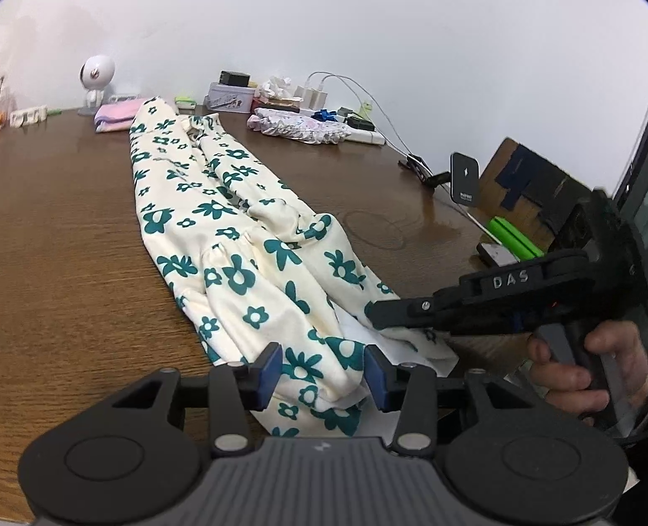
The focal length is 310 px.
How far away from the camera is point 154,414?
62mm

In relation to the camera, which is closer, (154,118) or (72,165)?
(72,165)

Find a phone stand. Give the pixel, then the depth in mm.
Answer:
(464, 178), 477 mm

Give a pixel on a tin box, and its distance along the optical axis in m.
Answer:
(230, 97), 0.637 m

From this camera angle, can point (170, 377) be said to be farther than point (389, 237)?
No

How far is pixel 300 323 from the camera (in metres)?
0.16

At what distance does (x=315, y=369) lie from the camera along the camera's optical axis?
0.15 meters

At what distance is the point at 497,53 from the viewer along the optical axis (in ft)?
2.53

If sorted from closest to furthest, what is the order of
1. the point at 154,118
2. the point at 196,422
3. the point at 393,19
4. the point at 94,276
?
the point at 196,422, the point at 94,276, the point at 154,118, the point at 393,19

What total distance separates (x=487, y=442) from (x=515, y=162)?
3.499ft

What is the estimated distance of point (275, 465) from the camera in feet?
0.17

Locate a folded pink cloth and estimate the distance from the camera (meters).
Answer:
[115, 116], 0.405 meters

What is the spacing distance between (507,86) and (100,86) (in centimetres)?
124.9

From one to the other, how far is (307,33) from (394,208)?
544 mm

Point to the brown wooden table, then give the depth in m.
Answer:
(65,226), 0.211 m

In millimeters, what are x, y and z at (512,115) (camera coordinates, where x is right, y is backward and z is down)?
(714, -932, -570)

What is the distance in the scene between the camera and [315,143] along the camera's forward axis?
0.58 metres

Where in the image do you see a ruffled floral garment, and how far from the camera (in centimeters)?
(299, 126), 55.3 centimeters

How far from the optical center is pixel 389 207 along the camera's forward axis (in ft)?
1.44

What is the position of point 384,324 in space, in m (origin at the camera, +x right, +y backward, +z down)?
(0.040, -0.203, 0.041)

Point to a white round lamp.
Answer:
[96,77]

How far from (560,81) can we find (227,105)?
1136 mm

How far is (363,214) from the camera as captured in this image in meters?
0.39
